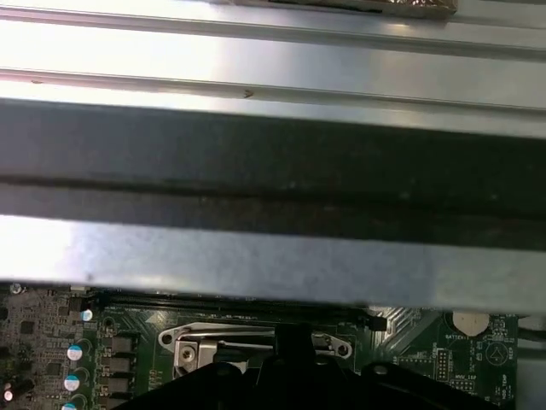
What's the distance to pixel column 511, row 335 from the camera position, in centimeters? I'd say 18.3 cm.
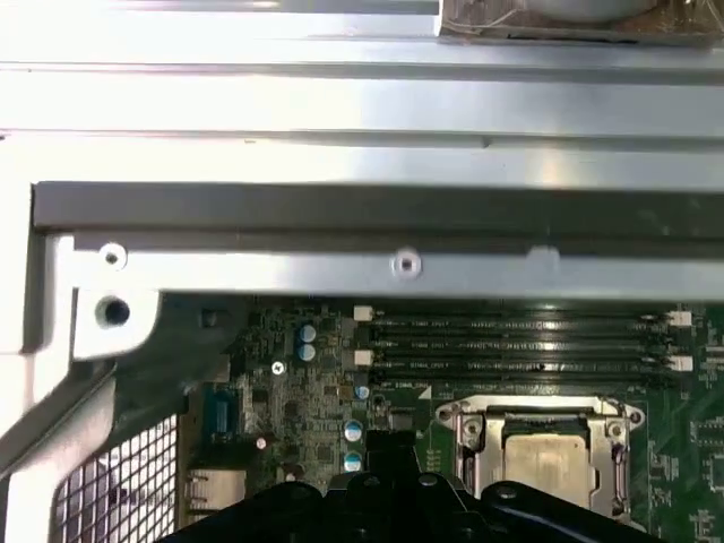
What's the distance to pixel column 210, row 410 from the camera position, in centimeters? I'd say 21.0 cm.
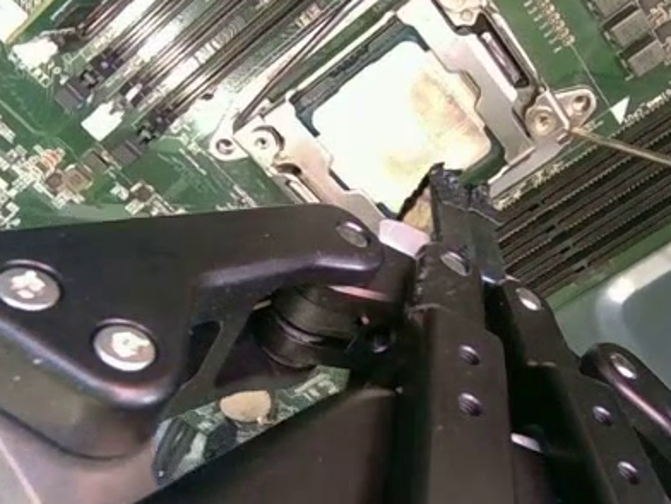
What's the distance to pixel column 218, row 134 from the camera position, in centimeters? I'd say 21.1 cm.
